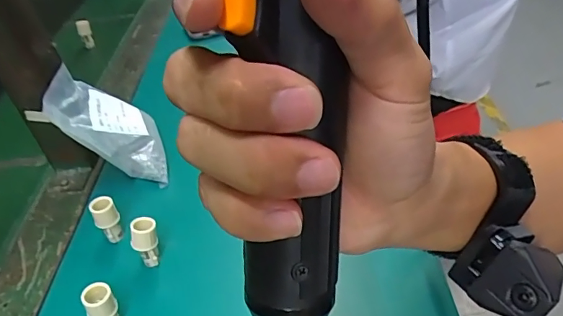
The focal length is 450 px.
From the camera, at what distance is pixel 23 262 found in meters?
0.382

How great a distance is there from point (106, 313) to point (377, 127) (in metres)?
0.252

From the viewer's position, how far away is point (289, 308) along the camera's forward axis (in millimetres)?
149

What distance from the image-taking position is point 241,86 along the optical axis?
121 mm

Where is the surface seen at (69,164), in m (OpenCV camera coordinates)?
(-0.215, 0.007, 0.462)

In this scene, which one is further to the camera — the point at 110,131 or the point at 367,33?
the point at 110,131

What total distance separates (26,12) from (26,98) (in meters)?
0.076

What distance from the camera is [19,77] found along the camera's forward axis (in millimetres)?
393

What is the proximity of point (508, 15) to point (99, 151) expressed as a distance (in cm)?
73.9

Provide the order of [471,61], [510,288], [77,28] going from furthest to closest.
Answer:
[471,61] → [77,28] → [510,288]

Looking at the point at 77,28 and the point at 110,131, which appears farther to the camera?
the point at 77,28

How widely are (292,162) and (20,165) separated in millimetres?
476

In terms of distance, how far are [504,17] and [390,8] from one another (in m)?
0.803

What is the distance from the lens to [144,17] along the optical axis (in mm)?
844

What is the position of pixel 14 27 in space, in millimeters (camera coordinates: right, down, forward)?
(-217, -106, 369)

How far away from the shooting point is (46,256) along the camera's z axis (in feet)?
1.259

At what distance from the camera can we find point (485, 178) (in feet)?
0.703

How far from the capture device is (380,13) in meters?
0.116

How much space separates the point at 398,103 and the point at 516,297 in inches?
4.65

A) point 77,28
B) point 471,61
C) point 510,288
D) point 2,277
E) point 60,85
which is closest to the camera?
point 510,288

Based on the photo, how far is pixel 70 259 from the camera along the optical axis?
37.2cm

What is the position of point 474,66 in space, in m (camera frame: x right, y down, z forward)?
(0.350, -0.166, 0.828)

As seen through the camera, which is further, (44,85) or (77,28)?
(77,28)
